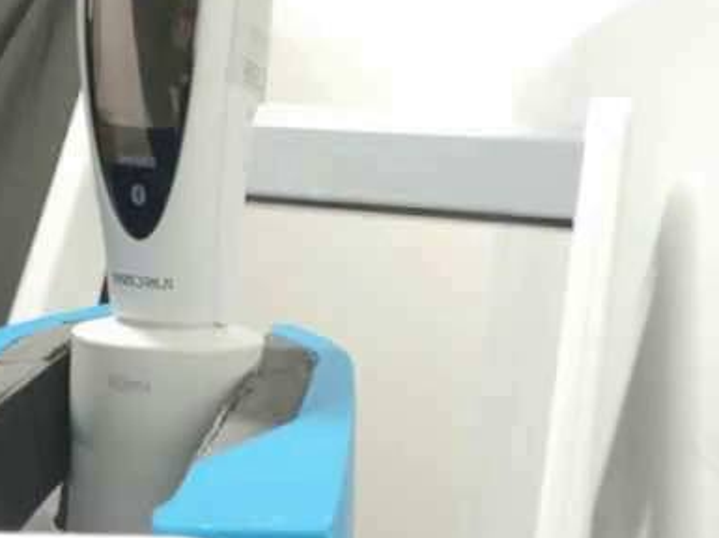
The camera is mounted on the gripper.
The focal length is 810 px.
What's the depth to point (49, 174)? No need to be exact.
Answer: Maybe 124 cm.
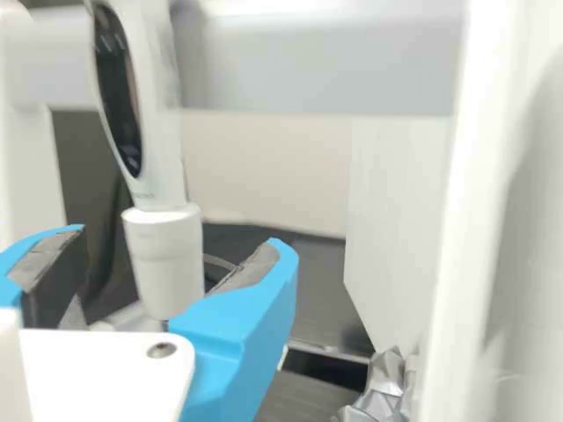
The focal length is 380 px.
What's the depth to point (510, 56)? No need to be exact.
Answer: Maybe 14 cm.
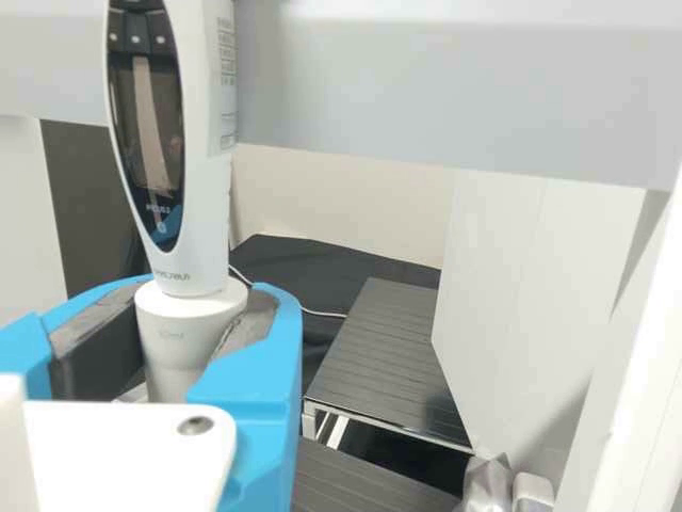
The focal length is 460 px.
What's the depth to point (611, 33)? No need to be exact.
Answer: Maybe 11 cm.
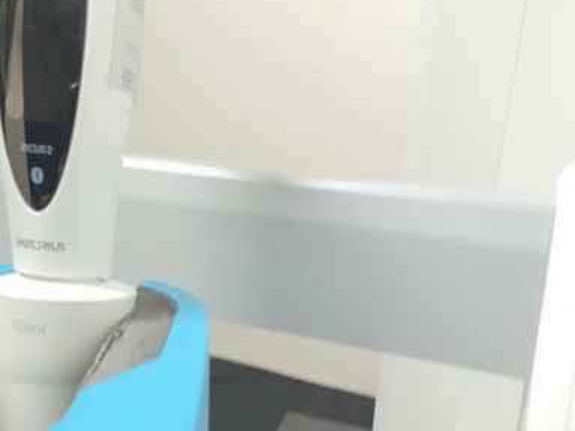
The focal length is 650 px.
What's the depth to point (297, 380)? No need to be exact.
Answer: Maybe 111 cm.
